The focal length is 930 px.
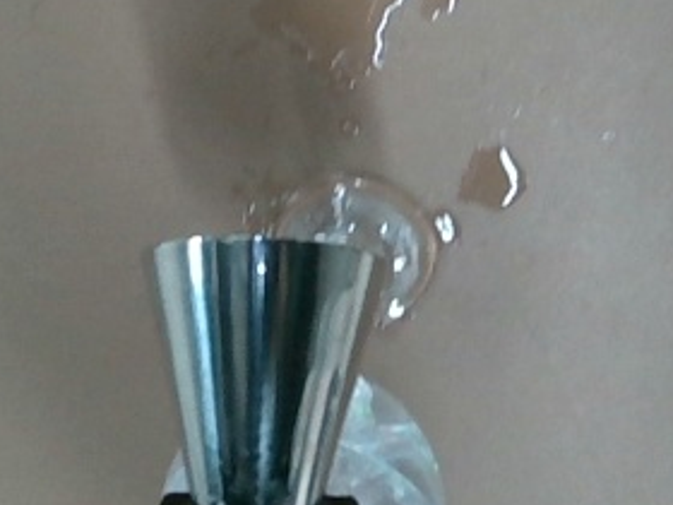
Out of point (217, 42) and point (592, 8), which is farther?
point (217, 42)

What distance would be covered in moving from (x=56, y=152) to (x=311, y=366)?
25.3 centimetres

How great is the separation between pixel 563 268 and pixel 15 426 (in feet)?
0.875

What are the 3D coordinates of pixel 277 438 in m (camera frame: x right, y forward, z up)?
(-0.009, 0.142, -0.028)

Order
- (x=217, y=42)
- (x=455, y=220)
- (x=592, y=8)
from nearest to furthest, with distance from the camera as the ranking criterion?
(x=592, y=8) < (x=217, y=42) < (x=455, y=220)

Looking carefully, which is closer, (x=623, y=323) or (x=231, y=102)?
(x=231, y=102)

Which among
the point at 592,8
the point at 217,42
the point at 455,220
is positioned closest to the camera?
the point at 592,8

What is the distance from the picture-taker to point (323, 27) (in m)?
0.328

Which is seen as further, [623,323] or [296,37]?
[623,323]

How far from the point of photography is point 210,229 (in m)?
0.376

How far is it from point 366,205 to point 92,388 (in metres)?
0.161

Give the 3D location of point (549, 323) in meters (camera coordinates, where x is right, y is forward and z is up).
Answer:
(0.086, 0.381, -0.029)

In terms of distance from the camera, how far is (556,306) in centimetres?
37.7

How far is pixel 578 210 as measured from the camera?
35.4cm

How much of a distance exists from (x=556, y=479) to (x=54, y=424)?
235 mm

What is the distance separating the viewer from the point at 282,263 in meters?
0.141

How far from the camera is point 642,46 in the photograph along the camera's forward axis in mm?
319

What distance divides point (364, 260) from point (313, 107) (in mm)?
204

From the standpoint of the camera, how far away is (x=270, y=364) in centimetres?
14.1

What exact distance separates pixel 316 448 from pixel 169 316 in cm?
3.1

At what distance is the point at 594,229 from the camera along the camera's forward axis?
1.172ft

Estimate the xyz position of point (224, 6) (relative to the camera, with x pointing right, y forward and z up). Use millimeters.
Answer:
(-40, 328, 87)

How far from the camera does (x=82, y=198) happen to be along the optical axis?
0.375 metres
